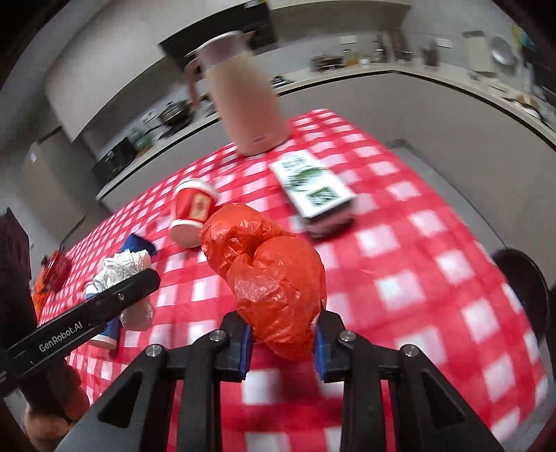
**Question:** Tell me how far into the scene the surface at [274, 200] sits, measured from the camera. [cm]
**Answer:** It's roughly 28.9 centimetres from the lens.

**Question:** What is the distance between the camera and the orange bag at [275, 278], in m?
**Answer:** I'd say 0.095 metres.

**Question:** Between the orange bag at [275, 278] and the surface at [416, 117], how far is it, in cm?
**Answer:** Estimated: 187.8 centimetres.

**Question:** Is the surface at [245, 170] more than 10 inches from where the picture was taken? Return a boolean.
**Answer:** True

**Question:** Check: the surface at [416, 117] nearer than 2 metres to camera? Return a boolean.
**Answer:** True

